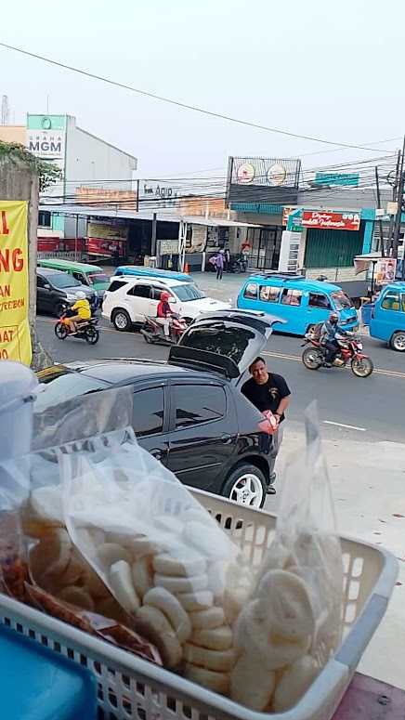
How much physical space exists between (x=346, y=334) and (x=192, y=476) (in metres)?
10.2

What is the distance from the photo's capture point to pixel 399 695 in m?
1.62

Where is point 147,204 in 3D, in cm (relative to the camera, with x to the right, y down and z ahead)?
(-312, -877, 3895)

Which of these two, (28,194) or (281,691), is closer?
(281,691)

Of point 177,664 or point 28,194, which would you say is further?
point 28,194

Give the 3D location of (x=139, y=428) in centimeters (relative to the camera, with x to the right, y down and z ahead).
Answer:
(-48, 53, 534)

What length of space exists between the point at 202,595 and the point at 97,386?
14.0ft

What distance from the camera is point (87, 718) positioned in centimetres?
117

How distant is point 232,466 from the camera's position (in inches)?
239

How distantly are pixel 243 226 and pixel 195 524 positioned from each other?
33.1m

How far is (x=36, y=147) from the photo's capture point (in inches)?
1590

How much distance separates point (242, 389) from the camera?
6.88 metres

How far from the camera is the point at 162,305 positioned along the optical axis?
18.1 m

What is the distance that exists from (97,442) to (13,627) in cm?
45

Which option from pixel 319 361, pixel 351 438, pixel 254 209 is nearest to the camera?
pixel 351 438

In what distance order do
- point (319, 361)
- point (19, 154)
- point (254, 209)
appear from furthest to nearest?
point (254, 209) > point (319, 361) > point (19, 154)

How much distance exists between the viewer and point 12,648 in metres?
1.22

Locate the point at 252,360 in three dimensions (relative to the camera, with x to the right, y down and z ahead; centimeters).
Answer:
(50, 0, 701)

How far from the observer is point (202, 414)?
19.4ft

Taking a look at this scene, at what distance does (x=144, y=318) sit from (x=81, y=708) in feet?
58.3

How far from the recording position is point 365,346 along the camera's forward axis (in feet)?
63.1

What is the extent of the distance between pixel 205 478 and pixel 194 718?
15.0 feet
